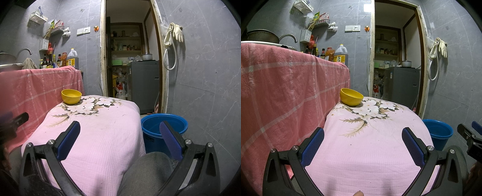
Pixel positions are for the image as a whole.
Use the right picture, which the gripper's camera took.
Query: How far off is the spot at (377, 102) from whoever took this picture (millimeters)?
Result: 578
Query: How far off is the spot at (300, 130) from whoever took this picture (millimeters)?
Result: 215
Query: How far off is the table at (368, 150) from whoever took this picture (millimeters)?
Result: 218
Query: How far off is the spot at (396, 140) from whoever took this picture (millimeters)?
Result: 259
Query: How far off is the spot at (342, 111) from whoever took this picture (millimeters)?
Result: 408
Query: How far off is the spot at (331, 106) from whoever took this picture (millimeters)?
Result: 449
